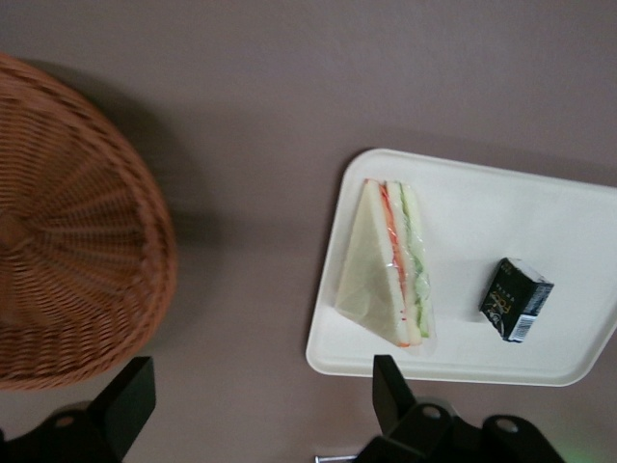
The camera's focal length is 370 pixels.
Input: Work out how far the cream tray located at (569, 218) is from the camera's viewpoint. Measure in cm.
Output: roughly 39.8 cm
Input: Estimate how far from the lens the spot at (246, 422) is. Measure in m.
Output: roughly 0.471 m
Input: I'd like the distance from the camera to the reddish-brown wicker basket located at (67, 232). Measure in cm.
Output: roughly 33.0 cm
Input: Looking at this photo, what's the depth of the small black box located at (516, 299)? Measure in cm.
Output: roughly 38.1 cm
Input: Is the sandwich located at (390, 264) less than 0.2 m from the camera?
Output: no
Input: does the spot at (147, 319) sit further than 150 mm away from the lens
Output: yes
